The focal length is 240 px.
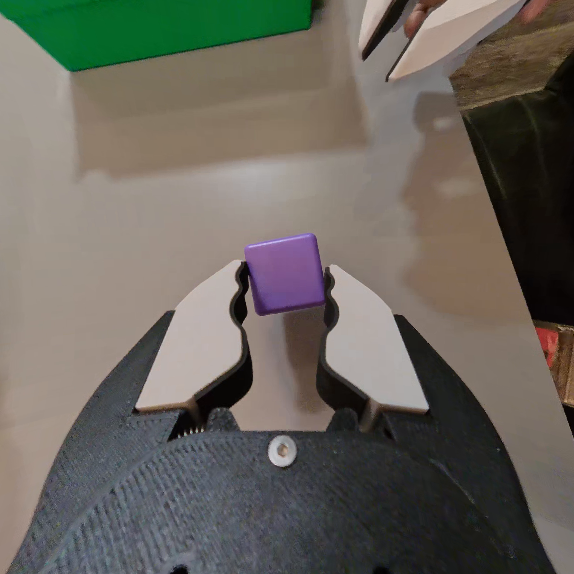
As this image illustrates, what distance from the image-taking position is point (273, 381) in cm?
19.4

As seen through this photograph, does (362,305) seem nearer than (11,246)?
Yes

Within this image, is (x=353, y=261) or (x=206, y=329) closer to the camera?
(x=206, y=329)

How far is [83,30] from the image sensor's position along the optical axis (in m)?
0.224

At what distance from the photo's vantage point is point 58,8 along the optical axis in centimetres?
20.6

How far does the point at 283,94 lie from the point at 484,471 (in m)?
0.292

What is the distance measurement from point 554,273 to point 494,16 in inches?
8.79

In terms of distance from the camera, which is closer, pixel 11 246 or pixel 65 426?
pixel 65 426

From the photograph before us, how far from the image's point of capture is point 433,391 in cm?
6.5

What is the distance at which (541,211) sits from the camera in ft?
0.750

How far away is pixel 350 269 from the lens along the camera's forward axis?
7.92 inches

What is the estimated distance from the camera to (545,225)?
0.742ft

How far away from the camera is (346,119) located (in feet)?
0.725

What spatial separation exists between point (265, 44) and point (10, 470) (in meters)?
0.455

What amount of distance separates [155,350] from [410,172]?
0.230m

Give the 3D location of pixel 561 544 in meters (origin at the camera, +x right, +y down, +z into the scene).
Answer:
(0.181, 0.170, 0.159)

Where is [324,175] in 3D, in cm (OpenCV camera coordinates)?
(3.4, -9.9, 21.6)
